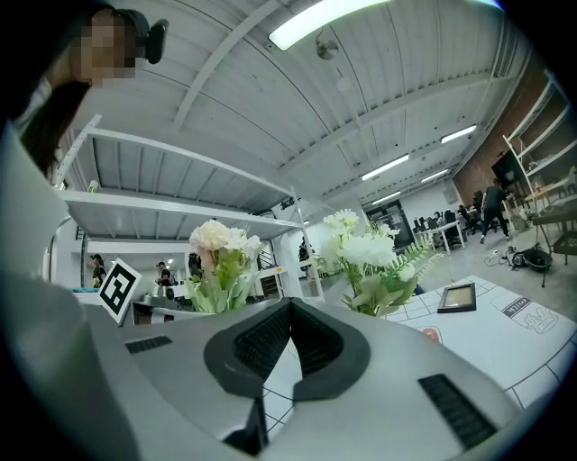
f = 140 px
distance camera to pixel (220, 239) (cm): 17.7
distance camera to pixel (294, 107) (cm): 147.1
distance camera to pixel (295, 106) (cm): 146.0
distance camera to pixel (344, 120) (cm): 176.4
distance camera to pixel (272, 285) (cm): 383.9
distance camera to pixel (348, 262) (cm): 19.4
